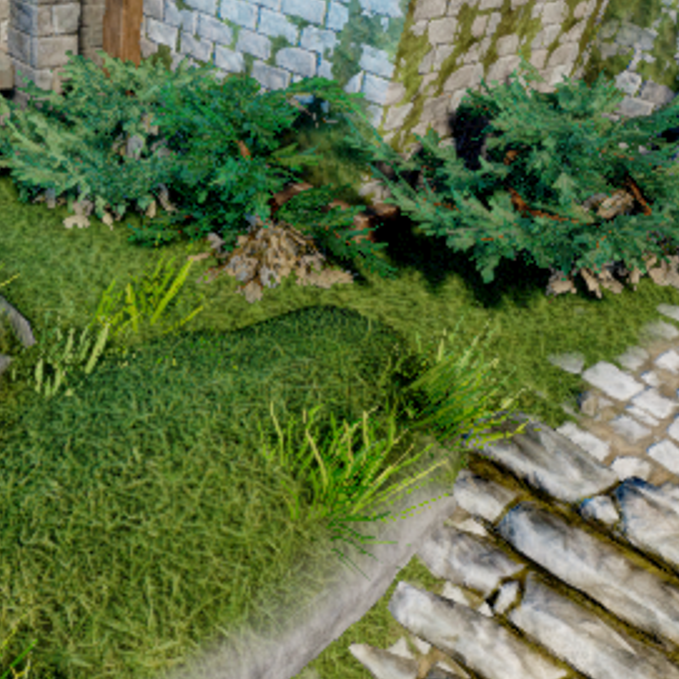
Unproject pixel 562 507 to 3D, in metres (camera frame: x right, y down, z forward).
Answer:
(1.27, 1.02, 5.09)

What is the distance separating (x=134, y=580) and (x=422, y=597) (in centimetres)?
200

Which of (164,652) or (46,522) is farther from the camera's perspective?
(46,522)

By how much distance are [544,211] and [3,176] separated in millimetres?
4059

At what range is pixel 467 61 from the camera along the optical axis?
647 cm

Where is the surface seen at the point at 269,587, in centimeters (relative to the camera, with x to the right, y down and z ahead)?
(-35, 116, 370)

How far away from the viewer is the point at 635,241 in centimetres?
542

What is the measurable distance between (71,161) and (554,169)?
3.35 m

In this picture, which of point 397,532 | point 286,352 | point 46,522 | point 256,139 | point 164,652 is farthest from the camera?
point 256,139

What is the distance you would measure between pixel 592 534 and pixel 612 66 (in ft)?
15.5

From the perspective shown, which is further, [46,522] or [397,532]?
[397,532]

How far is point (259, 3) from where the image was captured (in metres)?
6.29

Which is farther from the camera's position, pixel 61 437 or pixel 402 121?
pixel 402 121

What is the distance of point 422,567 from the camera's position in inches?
194

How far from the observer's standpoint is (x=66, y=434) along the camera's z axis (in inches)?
156

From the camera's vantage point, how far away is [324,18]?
5971 millimetres

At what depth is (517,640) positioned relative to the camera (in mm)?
4734

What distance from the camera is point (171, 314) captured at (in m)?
5.37

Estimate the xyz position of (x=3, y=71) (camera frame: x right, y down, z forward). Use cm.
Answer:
(-283, -224, 638)

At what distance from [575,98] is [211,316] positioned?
3182 millimetres

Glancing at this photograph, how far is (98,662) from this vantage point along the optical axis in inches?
122

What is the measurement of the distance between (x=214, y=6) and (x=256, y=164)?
6.30ft

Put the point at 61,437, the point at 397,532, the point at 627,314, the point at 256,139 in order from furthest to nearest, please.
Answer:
the point at 627,314, the point at 256,139, the point at 397,532, the point at 61,437
